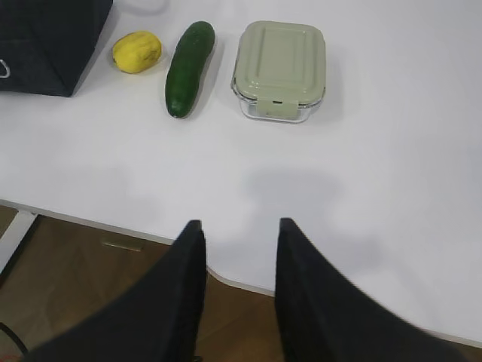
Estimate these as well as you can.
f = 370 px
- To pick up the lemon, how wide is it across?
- roughly 6.5 cm
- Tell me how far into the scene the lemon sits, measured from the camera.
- roughly 46.3 cm
